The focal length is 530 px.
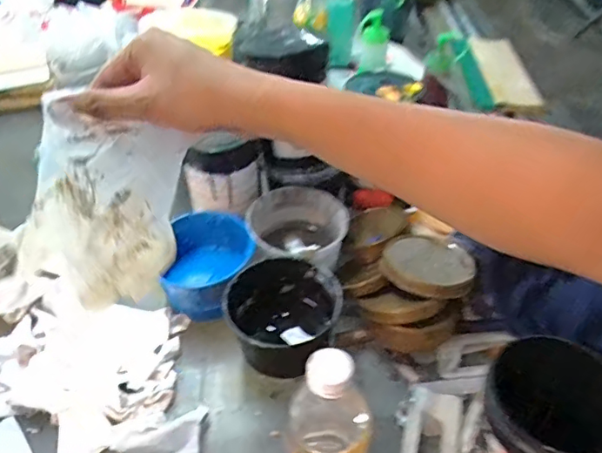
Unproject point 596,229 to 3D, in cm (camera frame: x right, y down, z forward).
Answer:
(16.4, 0.2, 29.2)

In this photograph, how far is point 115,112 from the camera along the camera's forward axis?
1.104 ft

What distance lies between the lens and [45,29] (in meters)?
1.05

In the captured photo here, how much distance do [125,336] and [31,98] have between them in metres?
0.61

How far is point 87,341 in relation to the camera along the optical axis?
0.59 meters

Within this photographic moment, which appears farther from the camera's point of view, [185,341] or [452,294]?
[185,341]

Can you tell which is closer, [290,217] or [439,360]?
[439,360]

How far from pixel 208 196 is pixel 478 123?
434 mm

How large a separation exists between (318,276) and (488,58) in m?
0.64

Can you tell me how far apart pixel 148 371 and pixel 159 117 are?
340 millimetres

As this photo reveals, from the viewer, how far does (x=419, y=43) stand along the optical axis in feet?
3.95

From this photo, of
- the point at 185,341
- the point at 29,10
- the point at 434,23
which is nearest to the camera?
the point at 185,341

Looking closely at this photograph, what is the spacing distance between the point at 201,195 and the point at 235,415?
0.931 ft

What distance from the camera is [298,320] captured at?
62.9cm

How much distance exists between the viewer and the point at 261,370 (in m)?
0.59

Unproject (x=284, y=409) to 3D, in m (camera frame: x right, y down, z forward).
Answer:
(-0.018, 0.192, 0.554)

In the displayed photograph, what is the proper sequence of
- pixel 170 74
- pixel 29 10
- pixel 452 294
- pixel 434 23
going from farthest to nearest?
1. pixel 434 23
2. pixel 29 10
3. pixel 452 294
4. pixel 170 74

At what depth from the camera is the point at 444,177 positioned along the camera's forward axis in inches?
13.15

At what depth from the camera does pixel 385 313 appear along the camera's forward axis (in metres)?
0.58

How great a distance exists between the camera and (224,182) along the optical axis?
67.2 cm

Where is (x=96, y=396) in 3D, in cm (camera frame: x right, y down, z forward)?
(-21.3, 17.8, 54.9)

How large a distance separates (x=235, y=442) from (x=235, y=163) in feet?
1.07
